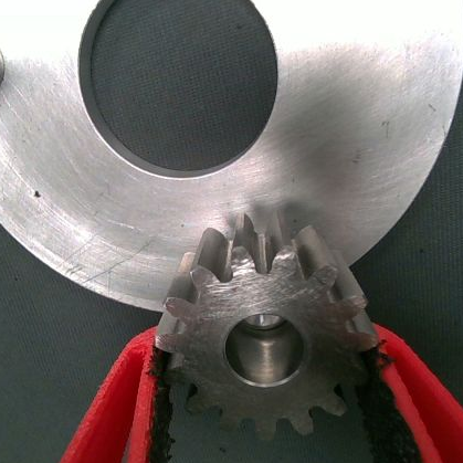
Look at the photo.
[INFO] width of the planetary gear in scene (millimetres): 37
